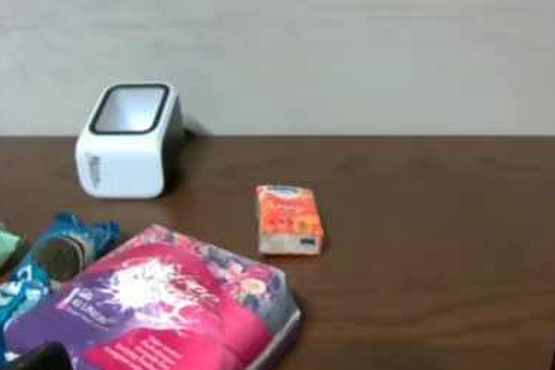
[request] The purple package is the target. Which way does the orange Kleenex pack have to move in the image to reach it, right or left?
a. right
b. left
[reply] b. left
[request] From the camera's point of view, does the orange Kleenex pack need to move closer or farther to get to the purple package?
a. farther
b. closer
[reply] b. closer
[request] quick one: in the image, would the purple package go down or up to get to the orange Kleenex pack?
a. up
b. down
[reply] a. up
